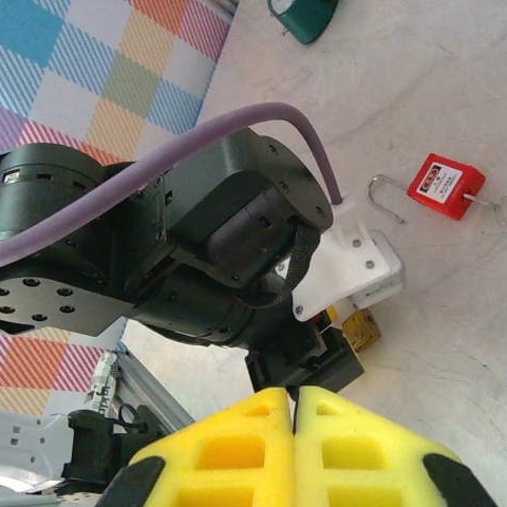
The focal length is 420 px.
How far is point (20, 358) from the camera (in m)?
0.702
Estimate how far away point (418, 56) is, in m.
0.401
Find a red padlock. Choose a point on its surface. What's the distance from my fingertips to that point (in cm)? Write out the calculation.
Where the fingertips would meet: at (292, 411), depth ≈ 9.3 cm
Red padlock: at (439, 187), depth ≈ 31.7 cm
Forward = object depth - fingertip depth = 31.7 - 9.3 = 22.4 cm
Right of the fingertips ≈ 11.7 cm
Down from the fingertips ≈ -8.7 cm
Distance = √(forward² + right² + down²) = √(22.4² + 11.7² + (-8.7)²) = 26.7 cm
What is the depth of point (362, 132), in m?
0.430
